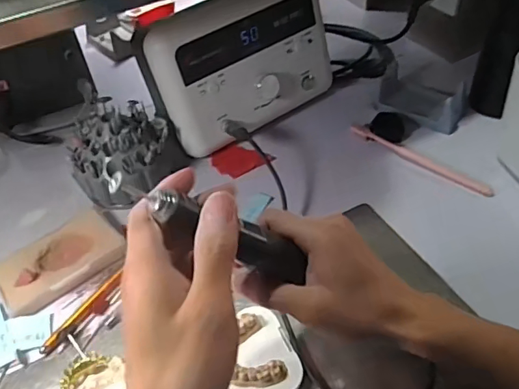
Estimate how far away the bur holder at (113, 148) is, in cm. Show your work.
Opposite edges: (106, 100), (106, 209)
Real span across the line of sight ≈ 11.7 cm
Span in pixels = 209 - 100 = 109 px
Focal length ≈ 490 px
Distance = focal length * real span / span in pixels = 490 * 11.7 / 109 = 52.6 cm
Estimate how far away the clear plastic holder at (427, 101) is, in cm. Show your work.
Opposite edges: (377, 101), (466, 109)
Real span across the line of sight ≈ 11.2 cm
Span in pixels = sqrt((466 - 377)^2 + (109 - 101)^2) = 89 px
Distance = focal length * real span / span in pixels = 490 * 11.2 / 89 = 61.7 cm
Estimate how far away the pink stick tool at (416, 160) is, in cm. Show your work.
Opposite edges: (351, 126), (494, 195)
Real span across the line of sight ≈ 17.9 cm
Span in pixels = sqrt((494 - 351)^2 + (195 - 126)^2) = 159 px
Distance = focal length * real span / span in pixels = 490 * 17.9 / 159 = 55.2 cm
